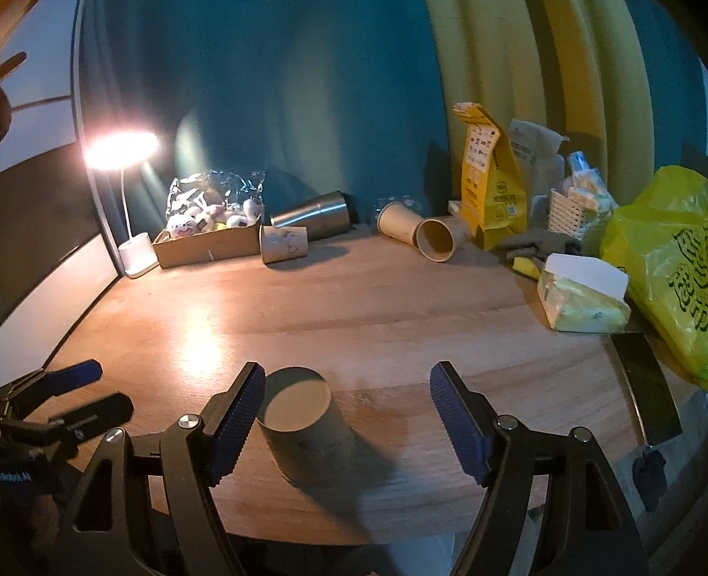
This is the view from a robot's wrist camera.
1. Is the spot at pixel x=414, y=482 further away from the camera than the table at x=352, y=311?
nope
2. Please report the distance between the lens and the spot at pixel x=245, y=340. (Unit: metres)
The camera is 0.334 m from the spot at pixel x=245, y=340.
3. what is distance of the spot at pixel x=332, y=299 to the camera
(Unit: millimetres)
Estimated at 394 mm.
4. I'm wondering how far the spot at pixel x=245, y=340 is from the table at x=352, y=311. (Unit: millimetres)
I'd say 145 mm.
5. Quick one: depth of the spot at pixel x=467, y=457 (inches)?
Its depth is about 2.8 in.
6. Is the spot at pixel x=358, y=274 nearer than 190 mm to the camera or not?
nope
